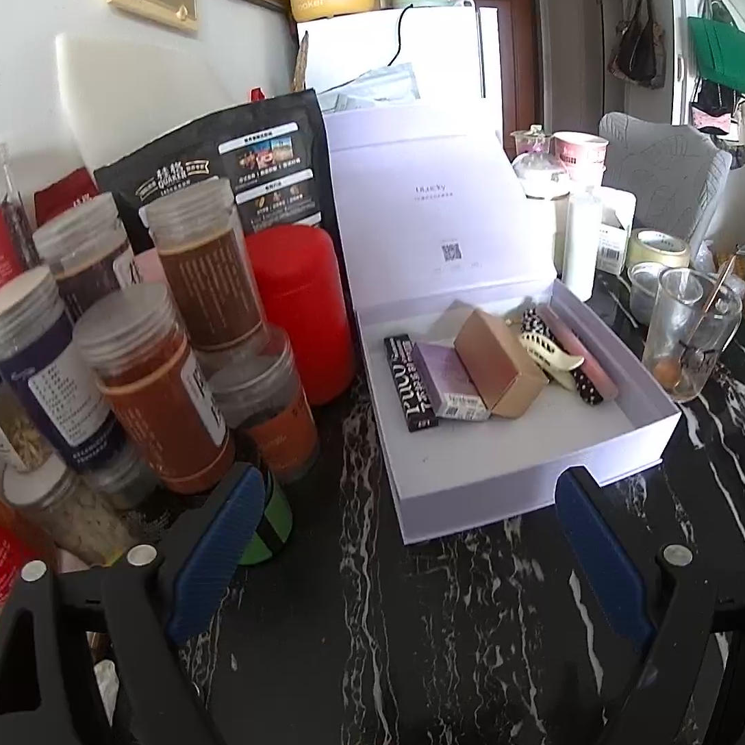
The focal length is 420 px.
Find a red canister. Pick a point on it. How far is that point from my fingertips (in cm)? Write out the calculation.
Where the fingertips would meet: pixel (404, 462), depth: about 13.1 cm
Red canister: pixel (295, 264), depth: about 31.0 cm
Forward = object depth - fingertip depth = 31.0 - 13.1 = 17.9 cm
Right of the fingertips: about -8.4 cm
Down from the fingertips: about -10.2 cm
Distance = sqrt(forward^2 + right^2 + down^2) = sqrt(17.9^2 + (-8.4)^2 + (-10.2)^2) = 22.2 cm
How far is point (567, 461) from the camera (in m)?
0.255
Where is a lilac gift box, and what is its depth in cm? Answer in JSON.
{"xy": [435, 236], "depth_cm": 43.3}
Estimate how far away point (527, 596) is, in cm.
23.2
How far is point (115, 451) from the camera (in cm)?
20.5
